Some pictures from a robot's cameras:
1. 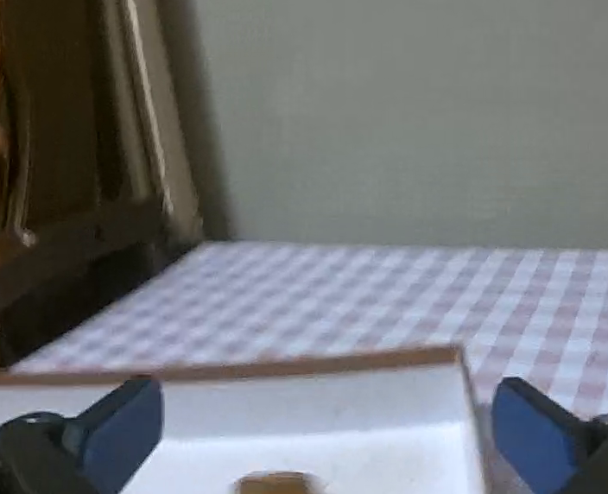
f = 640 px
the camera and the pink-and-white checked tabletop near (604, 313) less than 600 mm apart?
yes
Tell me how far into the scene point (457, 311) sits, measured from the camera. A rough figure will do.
around 434 mm
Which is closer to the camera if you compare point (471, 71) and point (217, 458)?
point (217, 458)
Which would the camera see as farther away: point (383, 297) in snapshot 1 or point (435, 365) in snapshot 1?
point (383, 297) in snapshot 1
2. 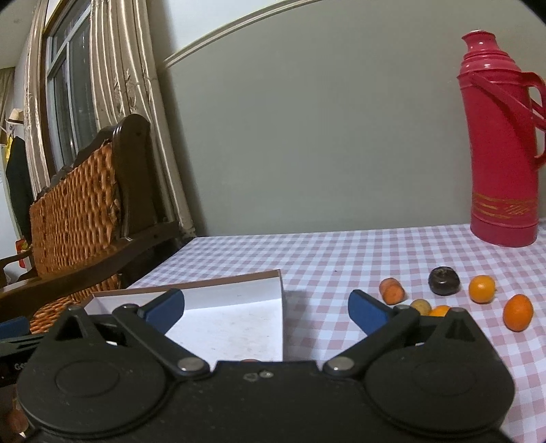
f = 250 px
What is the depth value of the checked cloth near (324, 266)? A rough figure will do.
around 400 mm
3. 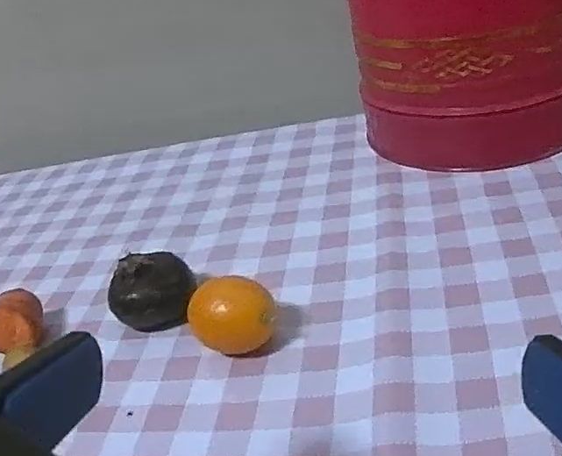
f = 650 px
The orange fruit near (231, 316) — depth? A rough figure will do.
around 255 mm
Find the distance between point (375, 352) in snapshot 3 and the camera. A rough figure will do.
around 249 mm
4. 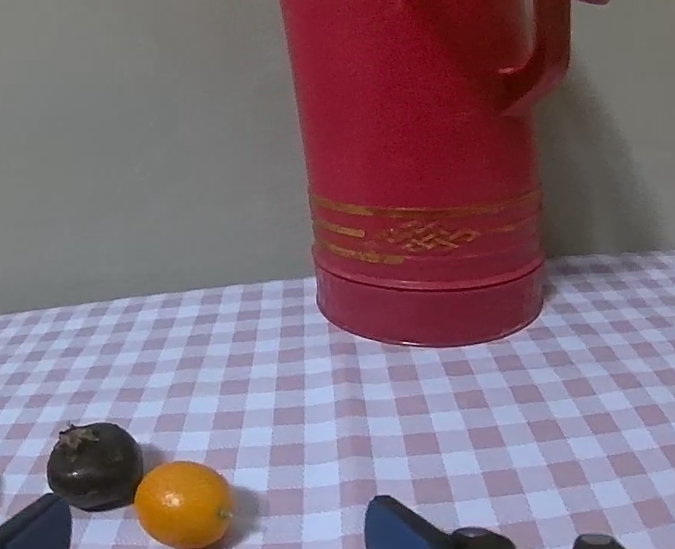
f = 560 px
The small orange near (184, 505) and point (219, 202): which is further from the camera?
point (219, 202)
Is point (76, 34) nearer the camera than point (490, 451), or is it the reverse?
point (490, 451)
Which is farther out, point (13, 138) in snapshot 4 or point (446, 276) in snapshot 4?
point (13, 138) in snapshot 4
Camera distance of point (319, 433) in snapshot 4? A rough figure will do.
around 248 mm
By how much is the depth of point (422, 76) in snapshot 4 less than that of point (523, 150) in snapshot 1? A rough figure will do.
258 mm
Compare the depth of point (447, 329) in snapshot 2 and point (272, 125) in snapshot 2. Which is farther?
point (272, 125) in snapshot 2
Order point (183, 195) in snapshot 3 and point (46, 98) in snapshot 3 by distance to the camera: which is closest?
point (183, 195) in snapshot 3
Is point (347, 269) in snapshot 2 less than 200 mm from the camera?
no
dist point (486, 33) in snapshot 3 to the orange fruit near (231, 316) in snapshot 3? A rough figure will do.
around 199 mm
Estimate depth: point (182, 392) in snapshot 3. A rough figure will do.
around 255 mm
